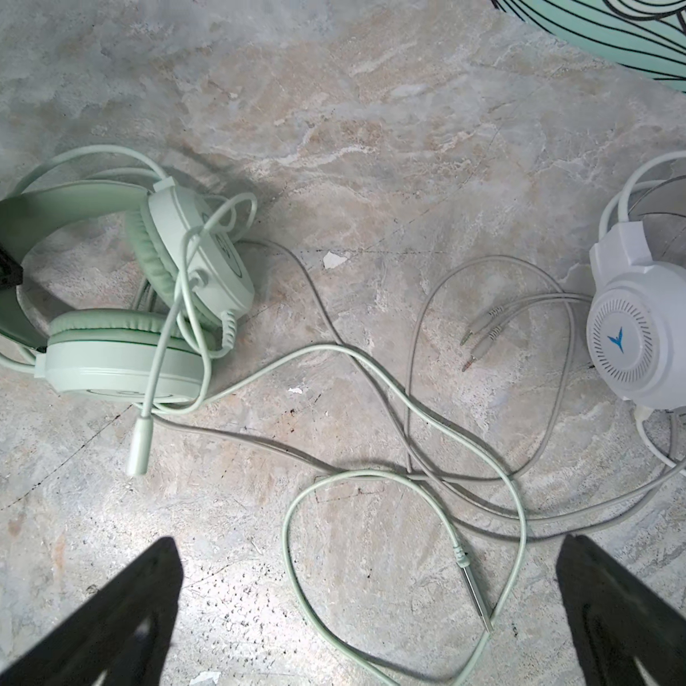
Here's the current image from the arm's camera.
Q: Relative to my fingertips, how far to the side is the white headphones located at (657, 341), in centimeters? Answer in a sentence.
A: Measured left/right from the fingertips, the white headphones located at (657, 341) sits 18.8 cm right.
Q: Tool tip moves 8 cm along its heading. Still short of the white headphones located at (657, 341) afterwards? (Y/N)
A: Y.
